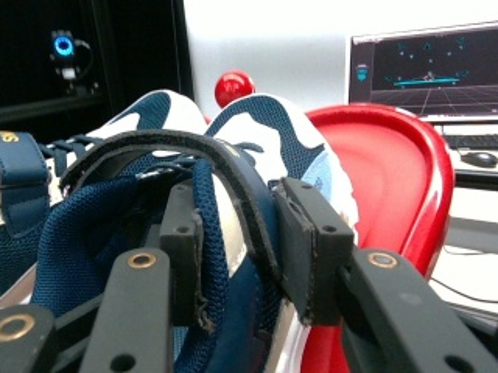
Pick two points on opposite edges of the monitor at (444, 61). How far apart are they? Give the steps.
Physical size ≈ 35.1 cm
Edges: (443, 26), (447, 122)
Size in the image = √((447 − 443)² + (122 − 26)²) = 96 px
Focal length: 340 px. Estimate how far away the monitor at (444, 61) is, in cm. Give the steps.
Depth = focal length × physical size ÷ size in the image = 340 × 35.1 ÷ 96 = 124.3 cm
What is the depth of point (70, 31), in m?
1.25
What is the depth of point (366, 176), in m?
0.20
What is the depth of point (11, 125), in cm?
108.5
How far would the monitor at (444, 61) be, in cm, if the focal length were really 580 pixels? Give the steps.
Depth = focal length × physical size ÷ size in the image = 580 × 35.1 ÷ 96 = 212.1 cm
